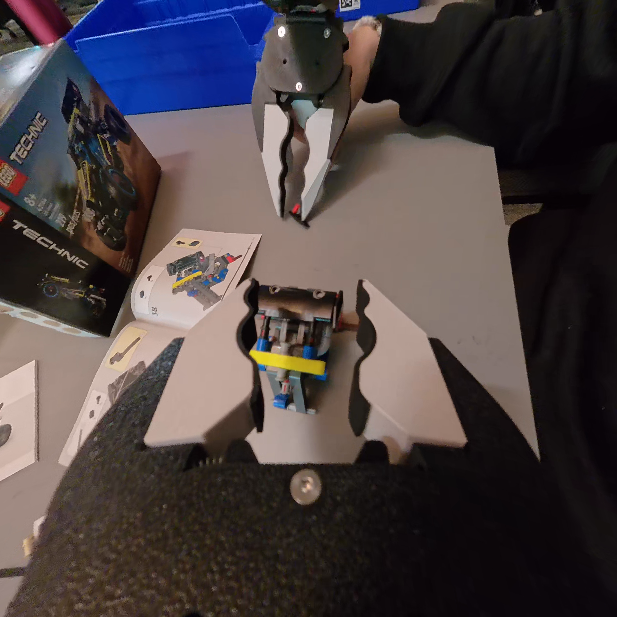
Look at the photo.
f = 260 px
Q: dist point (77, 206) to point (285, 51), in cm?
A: 23.4 centimetres.
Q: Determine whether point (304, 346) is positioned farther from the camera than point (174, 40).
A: No.
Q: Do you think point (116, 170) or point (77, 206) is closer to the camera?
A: Point (77, 206).
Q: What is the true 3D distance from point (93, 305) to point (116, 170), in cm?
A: 15.6 centimetres.
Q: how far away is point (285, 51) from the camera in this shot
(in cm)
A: 22.7 centimetres.
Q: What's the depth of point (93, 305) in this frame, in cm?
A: 25.1 centimetres.
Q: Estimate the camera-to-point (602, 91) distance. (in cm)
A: 22.5 centimetres.
